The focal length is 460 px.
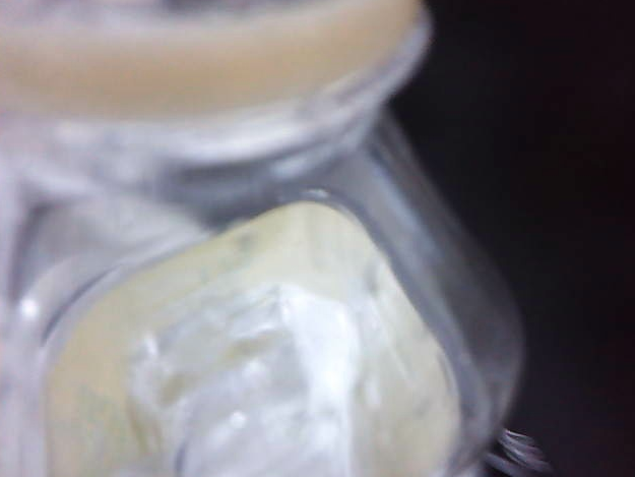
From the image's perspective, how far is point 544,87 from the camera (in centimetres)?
20.1

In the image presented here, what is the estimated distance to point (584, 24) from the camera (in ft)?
0.610

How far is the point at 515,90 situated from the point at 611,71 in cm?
3.7

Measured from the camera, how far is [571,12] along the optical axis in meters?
0.187

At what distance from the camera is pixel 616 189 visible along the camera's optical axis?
0.195 meters

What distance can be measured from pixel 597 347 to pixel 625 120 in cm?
10.3

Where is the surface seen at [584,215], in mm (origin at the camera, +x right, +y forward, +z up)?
(118, 204, 10)

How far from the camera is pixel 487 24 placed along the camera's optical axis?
210mm

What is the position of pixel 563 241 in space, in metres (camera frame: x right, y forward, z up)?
(0.113, 0.213, -0.001)

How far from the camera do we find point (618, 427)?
0.218m

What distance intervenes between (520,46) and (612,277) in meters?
0.109

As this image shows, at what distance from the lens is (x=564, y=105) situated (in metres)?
0.198

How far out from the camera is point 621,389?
21.3 centimetres

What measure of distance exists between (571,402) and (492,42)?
178mm

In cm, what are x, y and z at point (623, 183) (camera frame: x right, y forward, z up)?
(12.8, 19.3, 2.3)

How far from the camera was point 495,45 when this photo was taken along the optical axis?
0.688 ft

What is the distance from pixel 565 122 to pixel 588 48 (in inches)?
1.18
